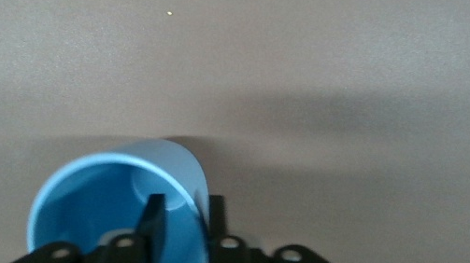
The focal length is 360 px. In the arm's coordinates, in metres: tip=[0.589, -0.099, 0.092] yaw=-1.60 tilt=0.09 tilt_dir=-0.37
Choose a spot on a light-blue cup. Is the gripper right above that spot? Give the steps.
Light-blue cup: at (96, 197)
Where the gripper would land: (190, 181)
Offset right in the picture ≈ -0.052 m
Offset up in the picture ≈ 0.005 m (measured in the arm's xy plane; from this camera angle, the point appears below the landing spot)
Picture right, in the arm's axes = (cos(yaw), sin(yaw)) = (cos(-1.60), sin(-1.60)) = (-0.029, -1.000)
Picture up, in the arm's axes = (-sin(yaw), cos(yaw)) = (1.000, -0.029)
Move = offset right · picture right + offset up · picture up = -0.052 · (-0.029, -1.000) + 0.005 · (1.000, -0.029) = (0.007, 0.052) m
Target = tip + move = (0.589, -0.099) + (0.007, 0.052) = (0.596, -0.047) m
Length of the move = √(0.007² + 0.052²) = 0.052 m
Lined up (within 0.02 m)? 0.052 ≥ 0.02, so no
